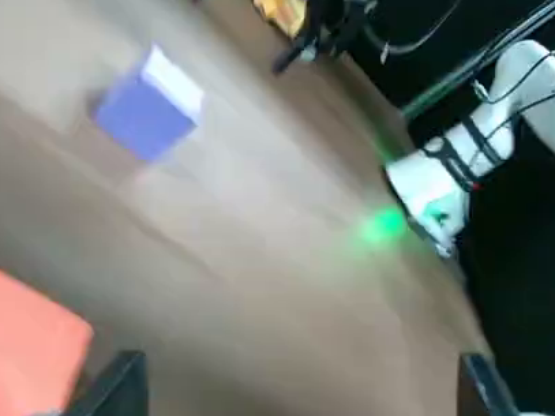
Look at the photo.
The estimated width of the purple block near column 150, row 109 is 7.9 centimetres.
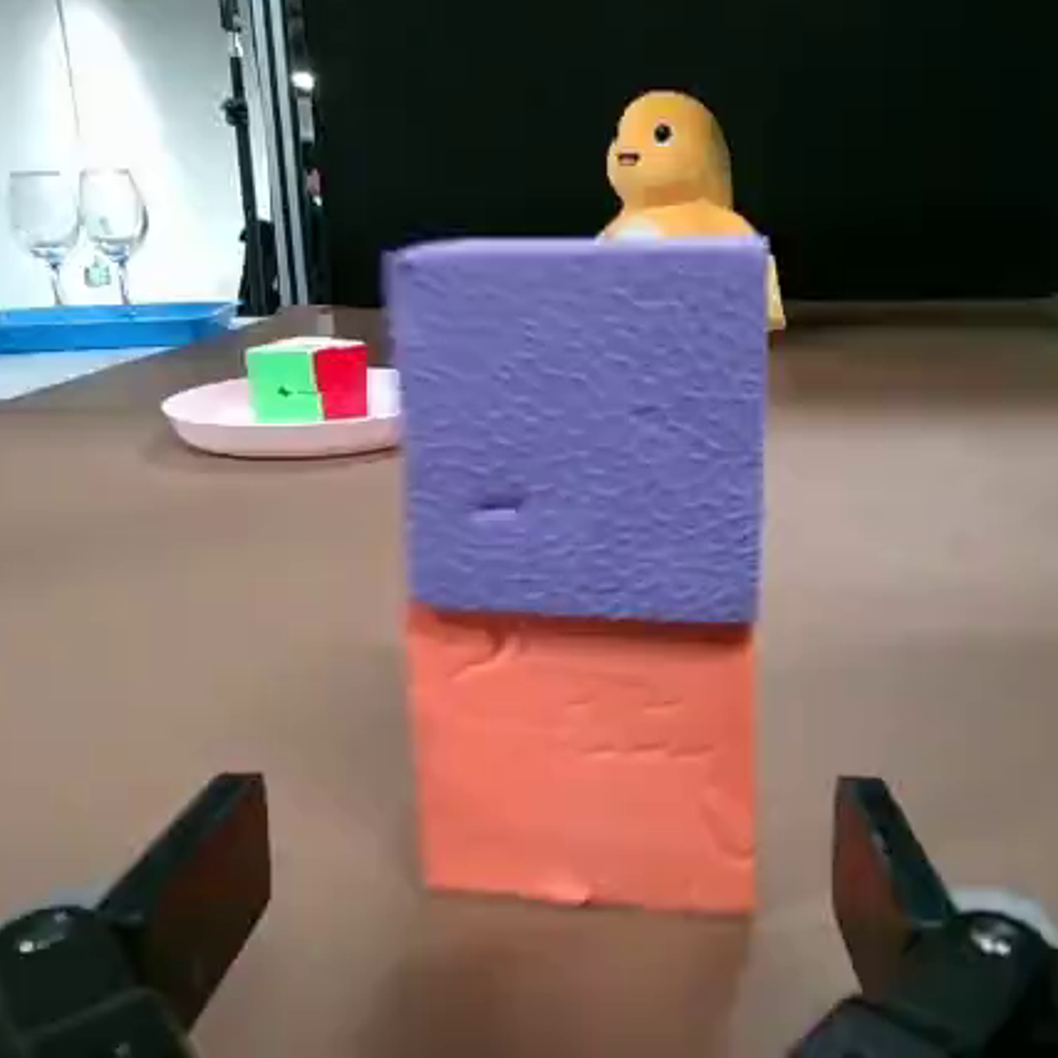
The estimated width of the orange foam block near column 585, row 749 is 6.2 centimetres.
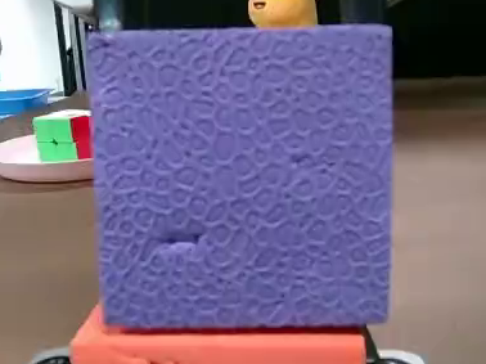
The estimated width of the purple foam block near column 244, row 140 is 5.4 centimetres.
